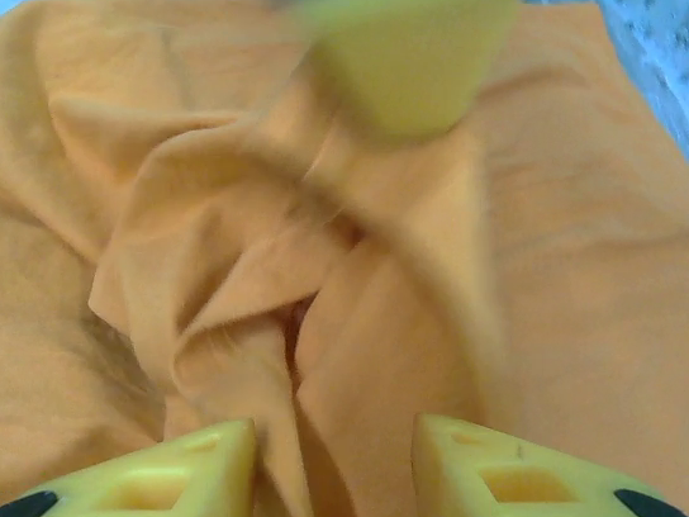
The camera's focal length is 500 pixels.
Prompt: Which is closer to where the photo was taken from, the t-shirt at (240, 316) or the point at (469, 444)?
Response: point at (469, 444)

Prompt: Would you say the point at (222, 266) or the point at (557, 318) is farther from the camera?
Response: point at (557, 318)

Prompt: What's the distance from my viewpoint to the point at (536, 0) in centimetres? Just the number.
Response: 45.7

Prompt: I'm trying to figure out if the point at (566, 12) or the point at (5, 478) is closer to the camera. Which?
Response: point at (5, 478)

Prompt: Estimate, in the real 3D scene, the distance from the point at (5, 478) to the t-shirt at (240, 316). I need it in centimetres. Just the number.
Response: 7.7

